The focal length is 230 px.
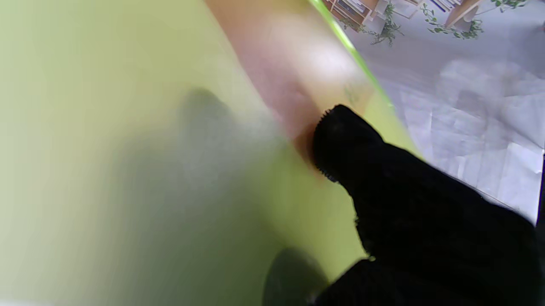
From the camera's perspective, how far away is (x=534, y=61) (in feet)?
2.587

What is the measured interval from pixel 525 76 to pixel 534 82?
0.034m

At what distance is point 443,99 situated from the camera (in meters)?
0.707

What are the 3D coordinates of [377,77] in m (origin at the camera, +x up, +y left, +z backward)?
(0.244, -0.341, -0.717)

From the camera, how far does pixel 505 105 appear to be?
28.63 inches

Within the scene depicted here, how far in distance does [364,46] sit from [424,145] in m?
0.369

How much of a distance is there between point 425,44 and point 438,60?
0.074 metres

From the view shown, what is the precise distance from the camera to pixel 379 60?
74.7 centimetres

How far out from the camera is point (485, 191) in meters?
0.656

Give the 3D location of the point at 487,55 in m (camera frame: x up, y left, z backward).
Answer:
(0.344, -0.755, -0.780)

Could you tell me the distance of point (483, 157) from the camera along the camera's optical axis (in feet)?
2.221

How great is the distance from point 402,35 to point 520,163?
549 mm

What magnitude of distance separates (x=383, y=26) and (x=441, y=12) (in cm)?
22.5

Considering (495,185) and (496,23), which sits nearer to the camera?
(495,185)

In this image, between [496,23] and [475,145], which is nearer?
[475,145]

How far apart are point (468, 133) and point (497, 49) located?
0.380m

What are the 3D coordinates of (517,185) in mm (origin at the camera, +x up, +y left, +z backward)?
(-88, -751, -682)

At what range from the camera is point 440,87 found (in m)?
0.721

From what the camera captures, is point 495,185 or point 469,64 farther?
point 469,64

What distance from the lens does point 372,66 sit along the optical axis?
2.403 feet

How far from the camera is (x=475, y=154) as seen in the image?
2.215 ft
